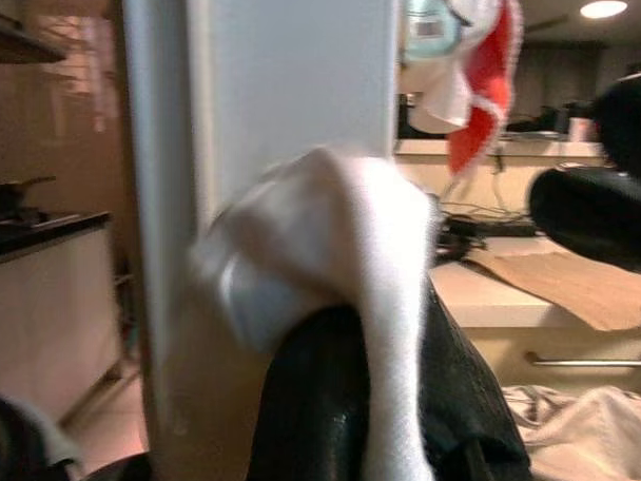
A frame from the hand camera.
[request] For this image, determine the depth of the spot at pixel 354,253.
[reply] around 2.6 inches
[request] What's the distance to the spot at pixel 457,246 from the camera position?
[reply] around 34.1 inches
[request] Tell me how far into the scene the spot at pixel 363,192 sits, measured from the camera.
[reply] around 2.7 inches
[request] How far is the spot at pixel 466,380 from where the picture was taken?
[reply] around 2.4 inches
